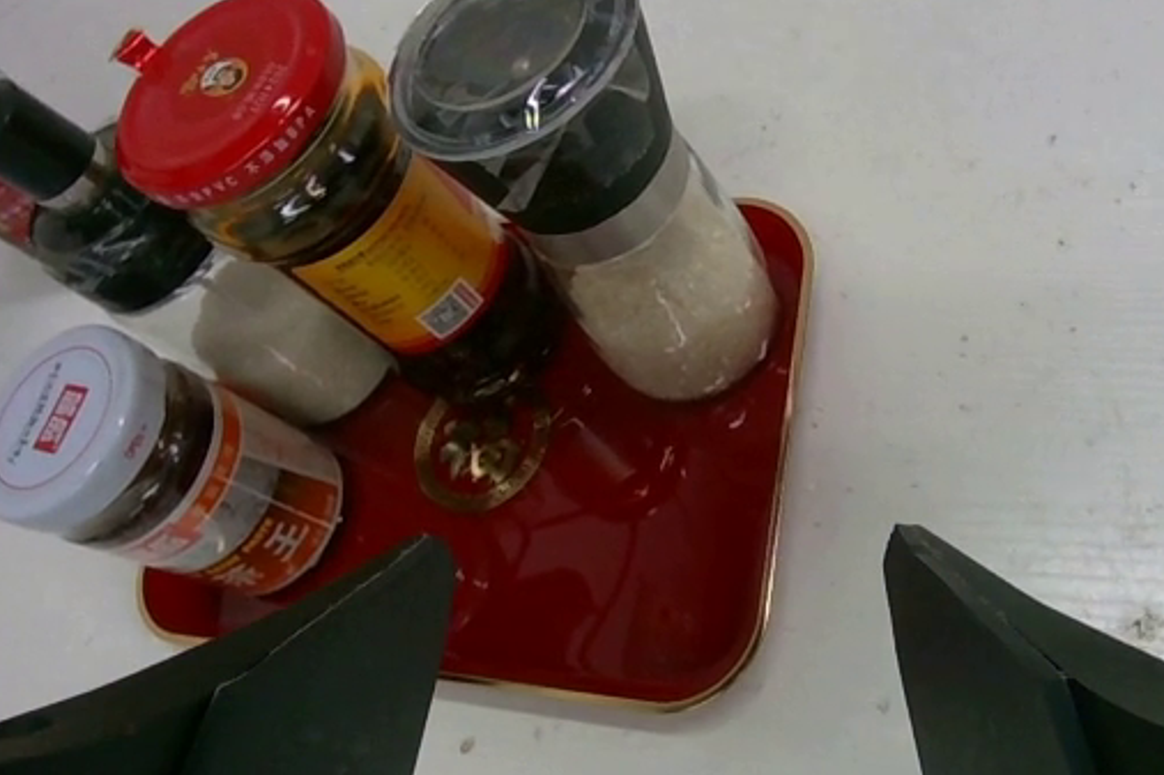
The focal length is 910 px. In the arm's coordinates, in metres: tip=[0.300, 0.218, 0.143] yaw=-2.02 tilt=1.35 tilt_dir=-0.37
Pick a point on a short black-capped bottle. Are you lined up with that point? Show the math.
Short black-capped bottle: at (37, 162)
Spot straight below the gripper: (829, 689)
Gap right in the image ≈ -0.178 m
Gap up in the image ≈ 0.128 m
Image right, in the arm's axes = (cos(yaw), sin(yaw)) = (cos(-2.02), sin(-2.02)) = (-0.434, -0.901)
Image up, in the arm's axes = (-sin(yaw), cos(yaw)) = (0.901, -0.434)
Move = gap right · image right + gap up · image up = -0.178 · (-0.434, -0.901) + 0.128 · (0.901, -0.434) = (0.193, 0.105) m
Goal = tip + move = (0.300, 0.218) + (0.193, 0.105) = (0.493, 0.323) m
Distance to move = √(0.193² + 0.105²) = 0.220 m
Lined up (within 0.02 m)? 0.220 ≥ 0.02, so no
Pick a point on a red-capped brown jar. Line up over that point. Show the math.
Red-capped brown jar: at (337, 162)
Spot straight below the gripper: (829, 689)
Gap right in the image ≈ -0.089 m
Gap up in the image ≈ 0.114 m
Image right, in the arm's axes = (cos(yaw), sin(yaw)) = (cos(-2.02), sin(-2.02)) = (-0.434, -0.901)
Image up, in the arm's axes = (-sin(yaw), cos(yaw)) = (0.901, -0.434)
Move = gap right · image right + gap up · image up = -0.089 · (-0.434, -0.901) + 0.114 · (0.901, -0.434) = (0.141, 0.031) m
Goal = tip + move = (0.300, 0.218) + (0.141, 0.031) = (0.441, 0.249) m
Distance to move = √(0.141² + 0.031²) = 0.144 m
Lined up before moving (within 0.02 m)? 0.144 ≥ 0.02, so no
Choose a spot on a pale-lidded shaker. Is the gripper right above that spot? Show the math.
Pale-lidded shaker: at (129, 449)
Spot straight below the gripper: (829, 689)
Gap right in the image ≈ -0.170 m
Gap up in the image ≈ 0.059 m
Image right, in the arm's axes = (cos(yaw), sin(yaw)) = (cos(-2.02), sin(-2.02)) = (-0.434, -0.901)
Image up, in the arm's axes = (-sin(yaw), cos(yaw)) = (0.901, -0.434)
Move = gap right · image right + gap up · image up = -0.170 · (-0.434, -0.901) + 0.059 · (0.901, -0.434) = (0.127, 0.128) m
Goal = tip + move = (0.300, 0.218) + (0.127, 0.128) = (0.427, 0.346) m
Distance to move = √(0.127² + 0.128²) = 0.180 m
Lined up (within 0.02 m)? 0.180 ≥ 0.02, so no
